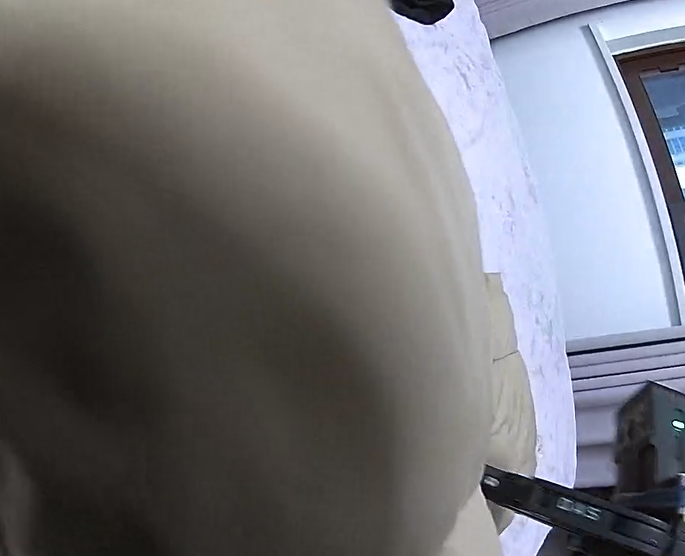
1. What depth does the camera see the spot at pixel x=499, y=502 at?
0.186 metres
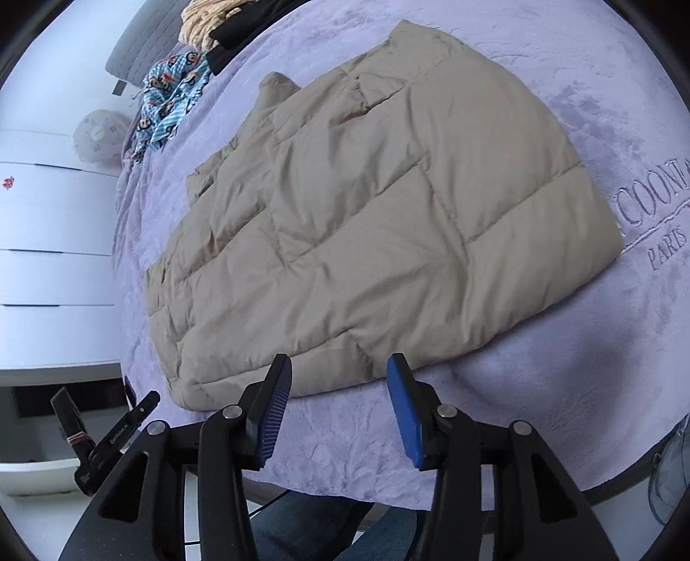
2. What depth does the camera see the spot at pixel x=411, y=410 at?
0.079 metres
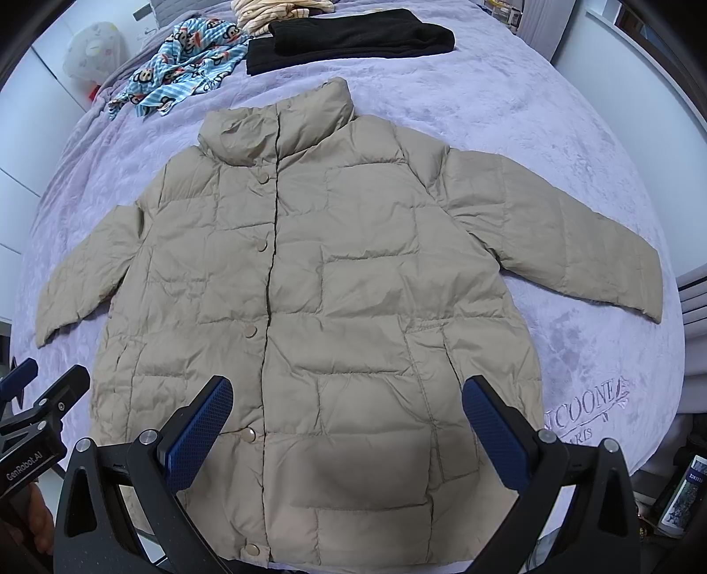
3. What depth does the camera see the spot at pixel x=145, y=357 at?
0.262 metres
